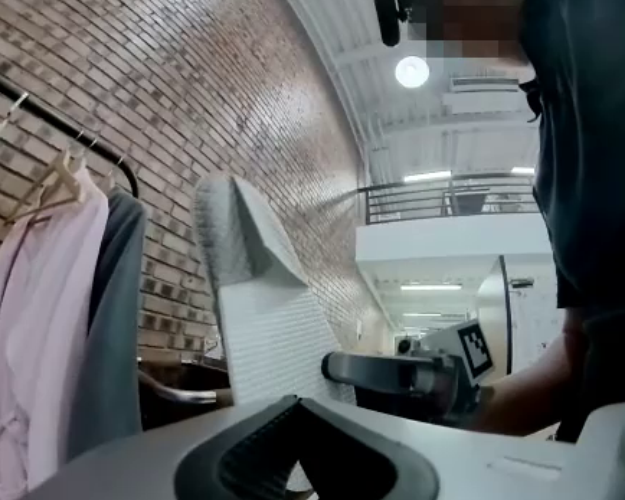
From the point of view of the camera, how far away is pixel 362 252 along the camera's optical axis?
3.358 m

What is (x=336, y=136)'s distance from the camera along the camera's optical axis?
124.68 inches

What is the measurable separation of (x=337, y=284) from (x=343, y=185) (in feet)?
4.833

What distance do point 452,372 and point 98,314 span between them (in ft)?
1.313

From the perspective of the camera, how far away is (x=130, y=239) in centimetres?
24.8

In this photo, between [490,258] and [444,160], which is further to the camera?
[444,160]

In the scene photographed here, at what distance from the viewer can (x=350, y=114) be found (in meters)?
4.093

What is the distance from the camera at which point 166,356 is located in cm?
61.7

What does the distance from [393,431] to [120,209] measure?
16.15 inches

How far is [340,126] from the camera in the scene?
3491 mm

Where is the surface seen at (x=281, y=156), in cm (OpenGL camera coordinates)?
(-22.2, 70.8, -160.5)

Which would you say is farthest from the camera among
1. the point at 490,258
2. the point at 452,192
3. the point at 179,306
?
the point at 452,192

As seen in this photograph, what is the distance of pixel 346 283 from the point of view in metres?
2.810

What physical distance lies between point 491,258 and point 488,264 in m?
0.234

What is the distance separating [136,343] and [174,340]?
0.567 metres

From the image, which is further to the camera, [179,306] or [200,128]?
[200,128]

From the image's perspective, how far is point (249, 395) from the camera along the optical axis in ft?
0.391

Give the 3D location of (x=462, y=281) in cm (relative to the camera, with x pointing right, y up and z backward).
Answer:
(288.7, -50.0, -372.3)

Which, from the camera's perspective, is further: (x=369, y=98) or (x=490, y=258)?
(x=369, y=98)

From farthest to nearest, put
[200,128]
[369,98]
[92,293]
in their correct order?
[369,98] → [200,128] → [92,293]

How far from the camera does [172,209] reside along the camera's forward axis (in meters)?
0.751

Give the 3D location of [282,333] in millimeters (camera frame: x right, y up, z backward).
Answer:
(-24, -68, -166)

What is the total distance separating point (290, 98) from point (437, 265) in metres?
2.991
